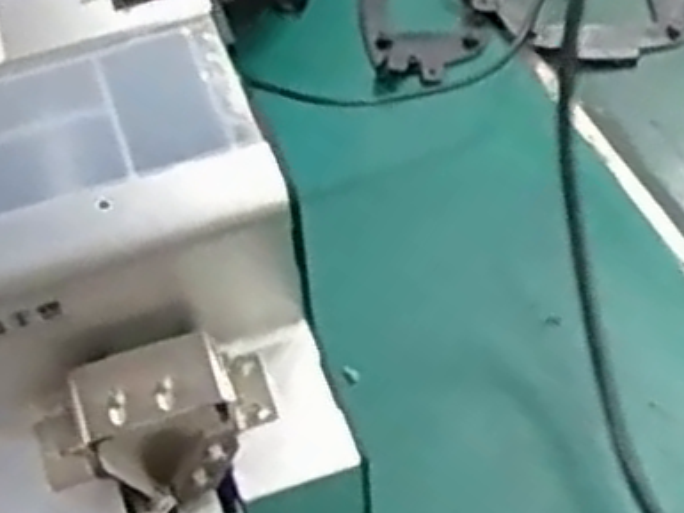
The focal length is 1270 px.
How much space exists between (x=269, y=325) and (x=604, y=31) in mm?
270

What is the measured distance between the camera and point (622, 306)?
46.9 cm

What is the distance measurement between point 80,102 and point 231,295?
7.7 centimetres

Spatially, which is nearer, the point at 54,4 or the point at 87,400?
the point at 87,400

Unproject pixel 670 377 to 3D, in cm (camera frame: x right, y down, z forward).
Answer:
(11.9, 4.4, 46.3)

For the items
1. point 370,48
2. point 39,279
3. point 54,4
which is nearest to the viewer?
point 39,279

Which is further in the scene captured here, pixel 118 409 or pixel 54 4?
pixel 54 4

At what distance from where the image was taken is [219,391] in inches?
14.84

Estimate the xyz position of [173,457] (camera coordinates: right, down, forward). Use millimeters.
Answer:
(-51, 61, 383)

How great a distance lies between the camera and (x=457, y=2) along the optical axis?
2.038 ft

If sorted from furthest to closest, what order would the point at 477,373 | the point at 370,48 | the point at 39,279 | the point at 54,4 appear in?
1. the point at 370,48
2. the point at 477,373
3. the point at 54,4
4. the point at 39,279

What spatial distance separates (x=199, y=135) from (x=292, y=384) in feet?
0.28

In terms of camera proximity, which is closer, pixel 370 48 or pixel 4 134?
pixel 4 134

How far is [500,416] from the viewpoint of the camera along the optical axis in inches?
19.68

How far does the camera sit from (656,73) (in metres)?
0.59

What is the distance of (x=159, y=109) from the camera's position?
38.9cm

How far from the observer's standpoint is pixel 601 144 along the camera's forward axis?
0.57 m

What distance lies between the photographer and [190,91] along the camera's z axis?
0.39 metres

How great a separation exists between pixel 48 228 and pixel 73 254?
0.035ft

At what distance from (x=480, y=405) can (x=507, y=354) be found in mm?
24

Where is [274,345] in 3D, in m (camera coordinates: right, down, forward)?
(-0.022, 0.029, 0.413)

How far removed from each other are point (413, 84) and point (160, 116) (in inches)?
8.28

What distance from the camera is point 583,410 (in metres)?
0.50
